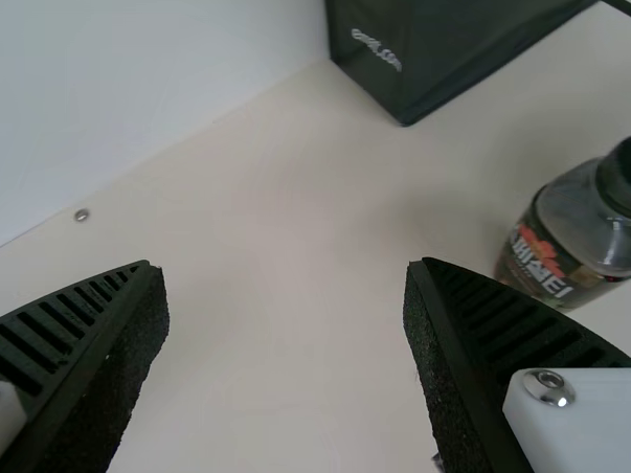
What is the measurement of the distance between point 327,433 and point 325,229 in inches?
6.61

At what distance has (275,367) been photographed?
1.072 ft

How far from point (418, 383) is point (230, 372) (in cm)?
14.8

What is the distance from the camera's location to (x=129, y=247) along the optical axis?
387mm

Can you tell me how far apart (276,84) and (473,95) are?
21.0 centimetres

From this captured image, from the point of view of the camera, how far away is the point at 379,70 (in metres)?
0.39

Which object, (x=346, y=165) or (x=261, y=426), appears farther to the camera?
(x=346, y=165)

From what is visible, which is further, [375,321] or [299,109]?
[299,109]

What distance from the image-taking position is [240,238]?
378 mm

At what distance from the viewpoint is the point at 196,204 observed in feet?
1.31

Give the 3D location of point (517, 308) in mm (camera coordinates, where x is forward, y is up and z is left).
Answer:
(92, -16, -46)

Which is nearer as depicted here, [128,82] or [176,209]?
[128,82]

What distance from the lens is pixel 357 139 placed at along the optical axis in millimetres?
410

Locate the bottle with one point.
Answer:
(575,235)

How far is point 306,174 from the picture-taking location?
1.310ft

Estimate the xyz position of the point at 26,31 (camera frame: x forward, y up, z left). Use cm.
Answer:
(28.7, 14.6, 20.6)

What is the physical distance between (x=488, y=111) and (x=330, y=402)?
0.32 metres

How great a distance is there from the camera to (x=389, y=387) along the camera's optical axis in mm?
312
